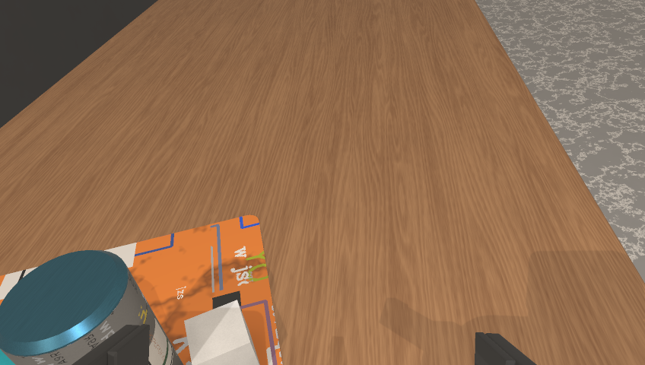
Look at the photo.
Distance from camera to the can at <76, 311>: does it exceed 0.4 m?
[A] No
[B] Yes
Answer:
[A]
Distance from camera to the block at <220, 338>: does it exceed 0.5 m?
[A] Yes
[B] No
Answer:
[B]
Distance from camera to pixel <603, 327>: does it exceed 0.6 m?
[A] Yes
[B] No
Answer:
[B]
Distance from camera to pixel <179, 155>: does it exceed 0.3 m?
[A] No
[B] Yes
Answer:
[B]
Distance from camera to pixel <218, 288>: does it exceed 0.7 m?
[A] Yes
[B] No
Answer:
[B]
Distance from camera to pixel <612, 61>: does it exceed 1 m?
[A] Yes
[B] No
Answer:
[A]
